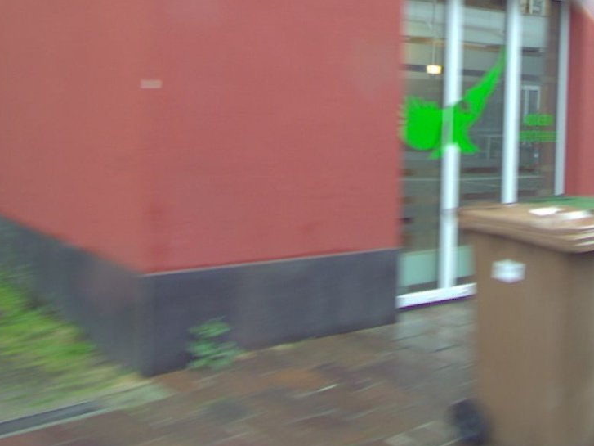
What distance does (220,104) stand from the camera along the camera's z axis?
4.68 m

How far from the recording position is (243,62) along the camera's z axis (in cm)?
476

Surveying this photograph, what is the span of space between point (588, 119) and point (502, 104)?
0.92 m

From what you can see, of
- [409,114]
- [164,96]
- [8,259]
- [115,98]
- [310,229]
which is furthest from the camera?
[8,259]

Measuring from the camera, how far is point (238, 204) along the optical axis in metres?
4.86

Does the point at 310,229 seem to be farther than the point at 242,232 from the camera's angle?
Yes

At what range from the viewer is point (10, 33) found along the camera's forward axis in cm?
647

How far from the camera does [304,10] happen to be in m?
5.00

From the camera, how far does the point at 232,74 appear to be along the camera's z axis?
4712mm

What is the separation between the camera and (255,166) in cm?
490

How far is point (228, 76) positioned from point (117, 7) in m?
0.78

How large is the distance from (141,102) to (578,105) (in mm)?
4165

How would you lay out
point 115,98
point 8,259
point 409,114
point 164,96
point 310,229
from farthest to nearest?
point 8,259
point 409,114
point 310,229
point 115,98
point 164,96

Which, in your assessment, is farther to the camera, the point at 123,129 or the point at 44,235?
the point at 44,235

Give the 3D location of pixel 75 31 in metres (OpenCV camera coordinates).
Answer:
(-1.48, -1.23, 5.30)

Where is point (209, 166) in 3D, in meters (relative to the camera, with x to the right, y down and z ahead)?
(-0.51, -0.32, 4.70)

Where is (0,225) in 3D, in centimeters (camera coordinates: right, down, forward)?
(-246, 1, 677)

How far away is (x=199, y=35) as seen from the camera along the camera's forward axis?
4.55 m

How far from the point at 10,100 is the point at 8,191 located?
72 centimetres

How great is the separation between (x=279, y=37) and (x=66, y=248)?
2005 millimetres

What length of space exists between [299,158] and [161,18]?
1.24 m

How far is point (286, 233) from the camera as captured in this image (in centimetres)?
510

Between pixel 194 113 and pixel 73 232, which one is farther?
pixel 73 232
